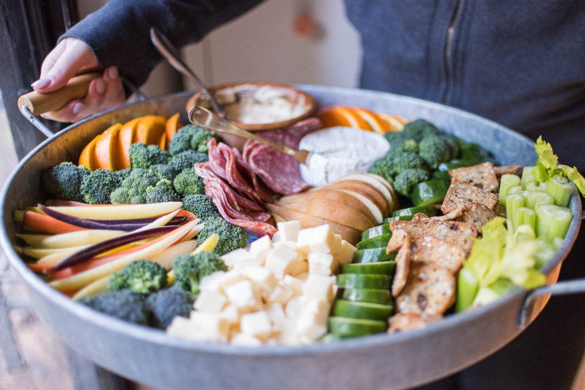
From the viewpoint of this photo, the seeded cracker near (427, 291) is 45 centimeters away.
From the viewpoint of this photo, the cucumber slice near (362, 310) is 44 centimeters away.
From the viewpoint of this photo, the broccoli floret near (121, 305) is 43 centimeters away.
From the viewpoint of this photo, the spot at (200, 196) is 59 centimeters away.
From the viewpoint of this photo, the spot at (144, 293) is 46 centimeters away.
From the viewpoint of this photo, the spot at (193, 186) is 60 centimeters away.
